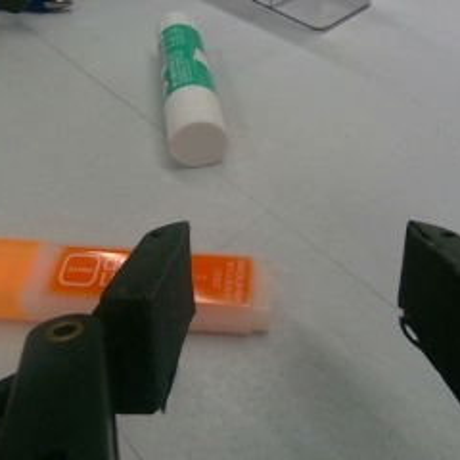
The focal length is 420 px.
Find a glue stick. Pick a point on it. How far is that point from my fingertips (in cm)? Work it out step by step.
Where the fingertips would meet: at (292, 253), depth ≈ 11.2 cm
Glue stick: at (194, 119), depth ≈ 17.1 cm
Ahead = object depth - fingertip depth = 17.1 - 11.2 = 5.9 cm
Right of the fingertips ≈ -3.6 cm
Down from the fingertips ≈ -5.2 cm
Total distance = √(ahead² + right² + down²) = √(5.9² + (-3.6)² + (-5.2)²) = 8.6 cm
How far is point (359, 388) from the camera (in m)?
0.132
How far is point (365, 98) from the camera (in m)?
0.221
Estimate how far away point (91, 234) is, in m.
0.167
